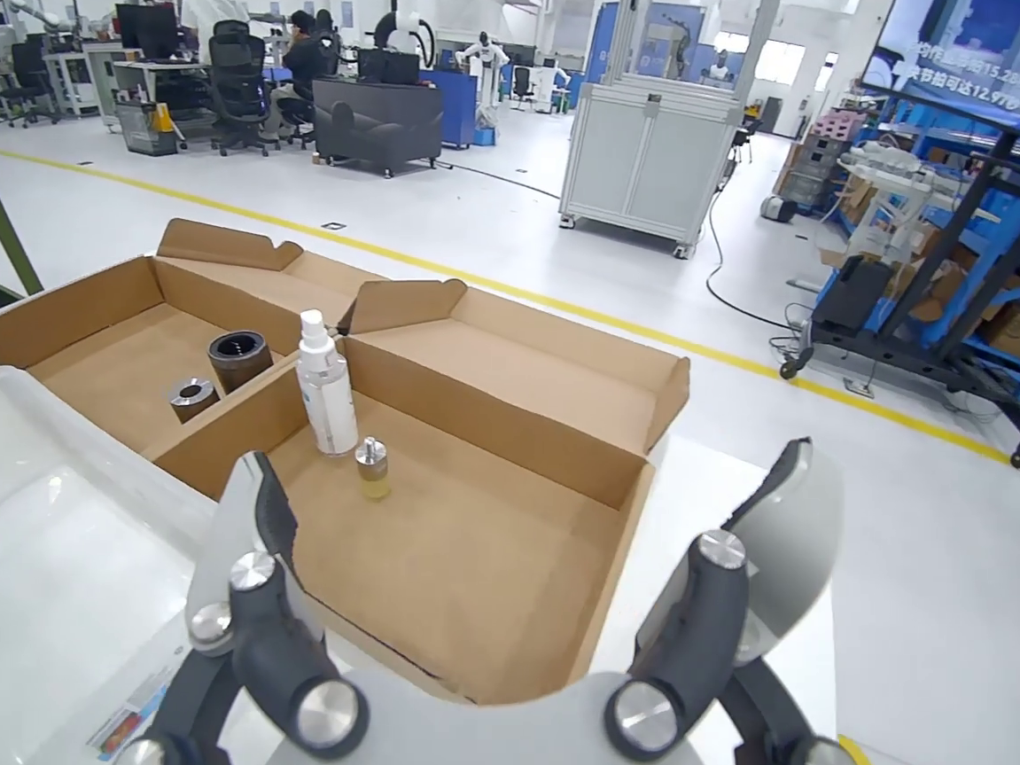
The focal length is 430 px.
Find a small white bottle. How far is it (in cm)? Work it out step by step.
Location: (325, 381)
Edge pixels: (300, 387), (348, 379)
Span in pixels = √((348 − 300)² + (387 − 379)²) = 49 px
Real span ≈ 3.8 cm
Depth = focal length × real span ÷ span in pixels = 430 × 3.8 ÷ 49 = 33.3 cm
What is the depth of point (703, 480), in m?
0.435
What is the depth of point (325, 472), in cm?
38.8
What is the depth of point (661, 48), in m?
2.588
